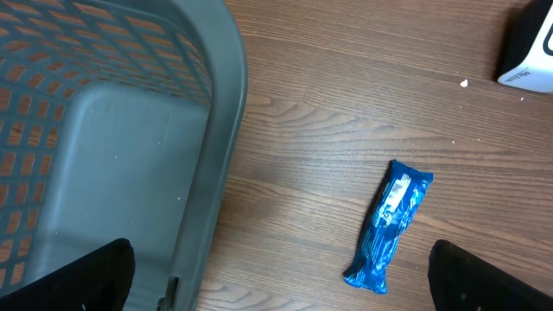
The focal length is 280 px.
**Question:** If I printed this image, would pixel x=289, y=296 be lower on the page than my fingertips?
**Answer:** Yes

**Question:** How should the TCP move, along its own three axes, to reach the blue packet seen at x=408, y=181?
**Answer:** Right: 0.180 meters / down: 0.129 meters / forward: 0.260 meters

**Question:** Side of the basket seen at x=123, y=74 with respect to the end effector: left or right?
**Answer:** Left

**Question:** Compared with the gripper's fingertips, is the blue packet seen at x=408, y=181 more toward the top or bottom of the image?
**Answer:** Top

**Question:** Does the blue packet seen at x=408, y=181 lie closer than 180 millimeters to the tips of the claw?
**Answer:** No

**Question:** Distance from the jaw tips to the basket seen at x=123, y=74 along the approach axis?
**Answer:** Approx. 0.287 meters

